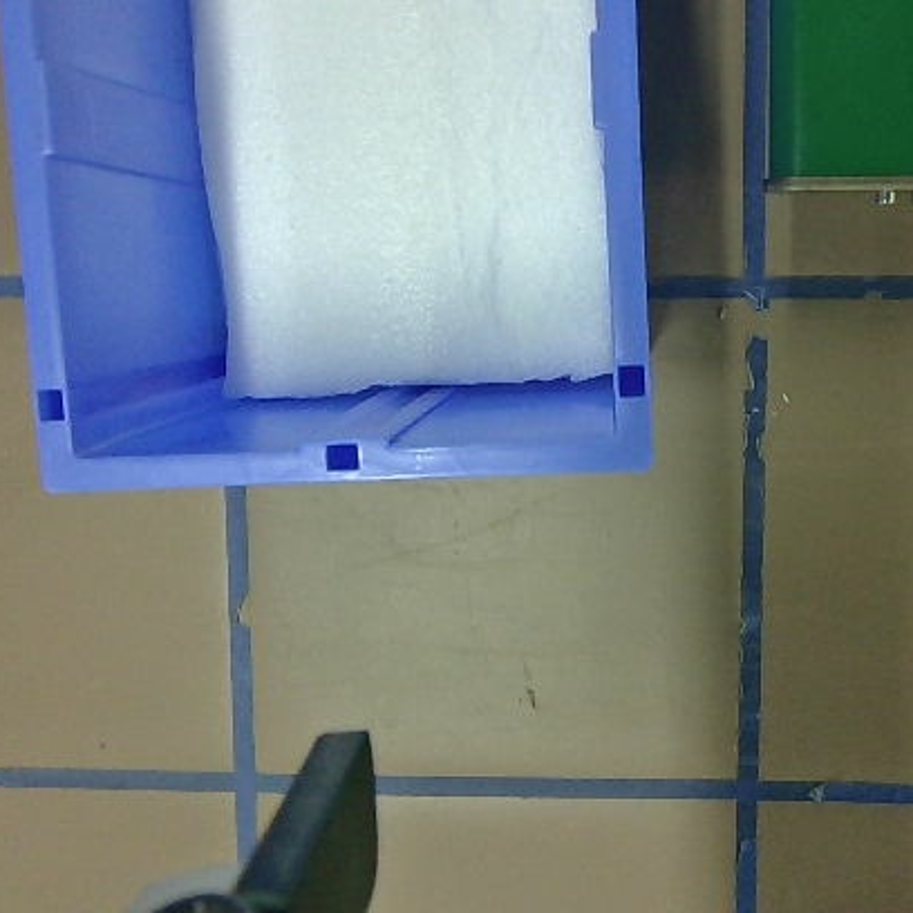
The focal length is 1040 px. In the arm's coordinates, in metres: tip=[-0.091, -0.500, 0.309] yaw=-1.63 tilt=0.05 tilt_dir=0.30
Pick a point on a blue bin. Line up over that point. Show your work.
Blue bin: pixel (115, 231)
Spot straight below the gripper: (646, 460)
Error right in the picture ≈ -0.188 m
Error up in the picture ≈ 0.100 m
Picture right, in the arm's axes = (cos(yaw), sin(yaw)) = (cos(-1.63), sin(-1.63)) = (-0.059, -0.998)
Picture up, in the arm's axes = (-sin(yaw), cos(yaw)) = (0.998, -0.059)
Move = error right × picture right + error up × picture up = -0.188 × (-0.059, -0.998) + 0.100 × (0.998, -0.059) = (0.111, 0.182) m
Goal = tip + move = (-0.091, -0.500) + (0.111, 0.182) = (0.020, -0.318) m
Distance to move = √(0.111² + 0.182²) = 0.213 m
Lined up already (within 0.02 m)? 0.213 ≥ 0.02, so no
